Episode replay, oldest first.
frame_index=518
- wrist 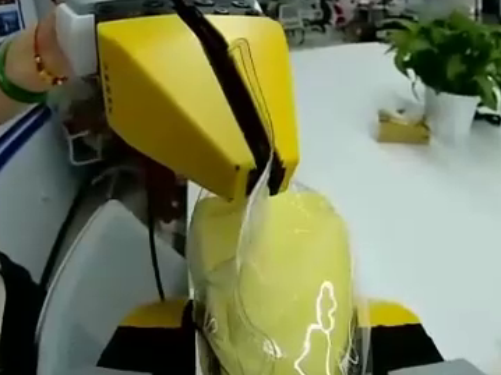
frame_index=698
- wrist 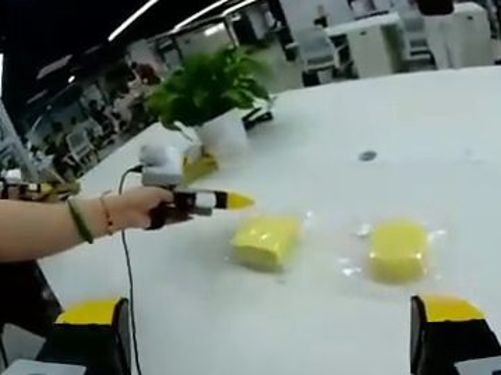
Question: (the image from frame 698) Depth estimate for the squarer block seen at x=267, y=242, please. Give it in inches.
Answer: 17.0 inches

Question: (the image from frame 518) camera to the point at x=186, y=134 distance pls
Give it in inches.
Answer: 2.2 inches

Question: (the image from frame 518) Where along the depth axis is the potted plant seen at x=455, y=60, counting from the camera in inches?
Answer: 17.6 inches

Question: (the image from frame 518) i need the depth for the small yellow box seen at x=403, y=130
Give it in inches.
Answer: 24.2 inches

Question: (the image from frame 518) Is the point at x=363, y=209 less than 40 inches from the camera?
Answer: yep

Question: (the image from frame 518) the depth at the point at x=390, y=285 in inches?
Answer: 14.4 inches

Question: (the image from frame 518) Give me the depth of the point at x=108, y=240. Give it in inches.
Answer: 13.9 inches

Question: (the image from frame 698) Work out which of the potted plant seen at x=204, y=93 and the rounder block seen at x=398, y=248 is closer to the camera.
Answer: the rounder block

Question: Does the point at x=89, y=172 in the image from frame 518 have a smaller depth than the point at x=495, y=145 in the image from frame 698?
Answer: nope

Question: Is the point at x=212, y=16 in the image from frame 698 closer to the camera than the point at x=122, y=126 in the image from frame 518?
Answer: nope

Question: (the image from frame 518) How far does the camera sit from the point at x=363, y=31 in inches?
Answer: 185.8 inches

